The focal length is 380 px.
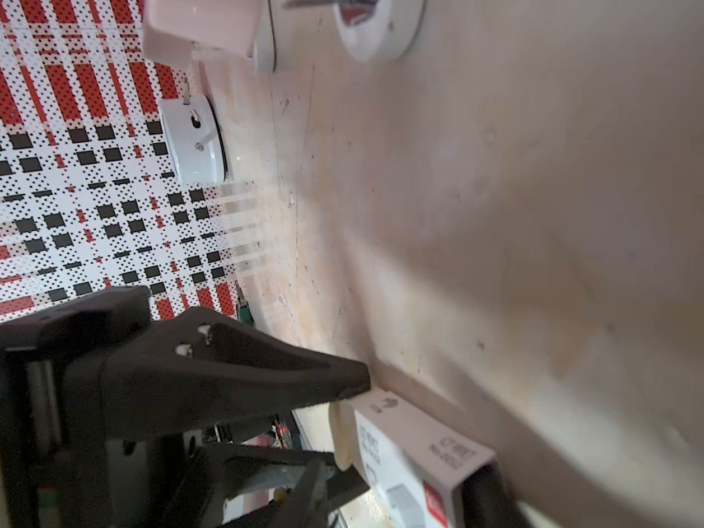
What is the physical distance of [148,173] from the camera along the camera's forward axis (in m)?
0.675

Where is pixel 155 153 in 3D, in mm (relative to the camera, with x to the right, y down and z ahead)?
(-320, -171, 670)

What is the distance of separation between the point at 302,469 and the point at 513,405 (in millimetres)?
112

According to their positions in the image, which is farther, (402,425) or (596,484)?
(402,425)

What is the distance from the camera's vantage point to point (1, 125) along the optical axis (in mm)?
588

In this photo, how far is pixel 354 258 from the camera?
138mm

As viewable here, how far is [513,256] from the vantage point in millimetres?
64

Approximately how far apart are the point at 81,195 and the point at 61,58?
0.183m

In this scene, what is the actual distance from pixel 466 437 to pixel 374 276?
0.054 m

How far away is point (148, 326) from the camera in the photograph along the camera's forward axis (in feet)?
0.528

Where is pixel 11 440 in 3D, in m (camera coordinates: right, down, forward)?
(-0.089, 0.044, 0.109)

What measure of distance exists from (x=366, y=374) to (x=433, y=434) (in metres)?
0.045

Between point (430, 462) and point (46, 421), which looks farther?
point (46, 421)

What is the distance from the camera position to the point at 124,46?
61.6 cm

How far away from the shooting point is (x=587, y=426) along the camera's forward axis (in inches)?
2.27

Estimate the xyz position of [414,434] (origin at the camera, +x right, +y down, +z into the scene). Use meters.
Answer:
(0.018, 0.044, 0.101)

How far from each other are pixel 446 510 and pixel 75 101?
73.5 centimetres

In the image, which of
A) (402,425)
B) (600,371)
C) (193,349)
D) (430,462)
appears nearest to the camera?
(600,371)

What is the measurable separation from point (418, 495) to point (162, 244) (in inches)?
28.21

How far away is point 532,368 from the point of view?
66mm

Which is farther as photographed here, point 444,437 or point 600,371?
point 444,437

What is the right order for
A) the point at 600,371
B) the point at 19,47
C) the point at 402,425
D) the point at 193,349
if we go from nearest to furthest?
1. the point at 600,371
2. the point at 402,425
3. the point at 193,349
4. the point at 19,47

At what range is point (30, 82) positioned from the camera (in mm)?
587
